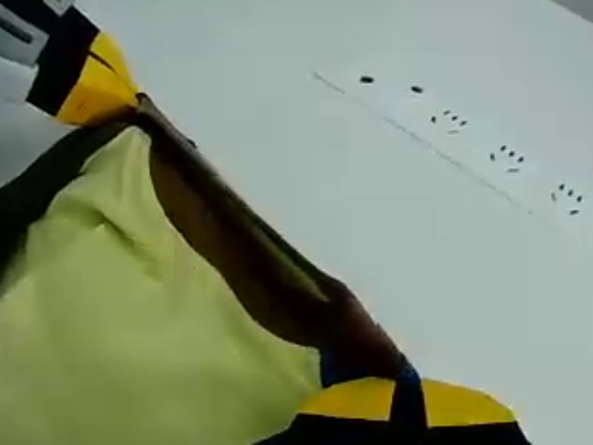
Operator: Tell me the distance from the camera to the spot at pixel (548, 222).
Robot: That's 172 mm.
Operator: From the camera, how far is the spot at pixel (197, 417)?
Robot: Maybe 107 mm.
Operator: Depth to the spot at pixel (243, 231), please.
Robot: 147 mm, roughly.
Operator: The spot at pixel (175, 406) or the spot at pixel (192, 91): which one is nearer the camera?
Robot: The spot at pixel (175, 406) is nearer.
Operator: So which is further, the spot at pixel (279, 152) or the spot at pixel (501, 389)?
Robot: the spot at pixel (279, 152)
